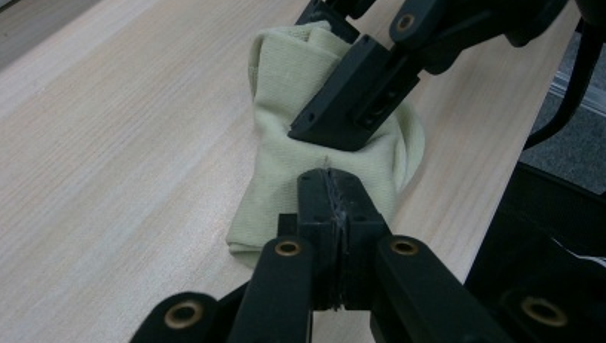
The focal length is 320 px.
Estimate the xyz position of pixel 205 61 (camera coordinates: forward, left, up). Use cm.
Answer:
(15.3, 4.6, 5.2)

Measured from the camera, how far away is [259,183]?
10.0 centimetres

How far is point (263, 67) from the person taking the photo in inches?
3.96

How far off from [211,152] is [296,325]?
10.0 centimetres

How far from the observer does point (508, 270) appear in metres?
0.223

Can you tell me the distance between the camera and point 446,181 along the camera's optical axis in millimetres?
134

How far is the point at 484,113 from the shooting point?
0.490 ft

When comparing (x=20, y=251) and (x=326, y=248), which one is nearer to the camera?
(x=326, y=248)

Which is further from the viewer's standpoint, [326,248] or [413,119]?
[413,119]

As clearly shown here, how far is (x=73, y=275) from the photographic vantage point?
0.110 m

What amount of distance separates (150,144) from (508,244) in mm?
244

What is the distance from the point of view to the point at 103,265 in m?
0.112

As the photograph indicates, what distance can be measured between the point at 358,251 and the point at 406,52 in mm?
63

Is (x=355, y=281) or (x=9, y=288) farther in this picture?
(x=9, y=288)

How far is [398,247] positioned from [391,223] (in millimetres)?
60

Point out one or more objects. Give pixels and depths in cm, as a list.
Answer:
- desk [118,144]: 13.3 cm
- pale yellow-green sock [296,107]: 10.3 cm

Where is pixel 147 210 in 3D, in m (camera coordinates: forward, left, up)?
(0.122, 0.059, -0.015)

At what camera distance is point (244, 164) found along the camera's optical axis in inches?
5.20
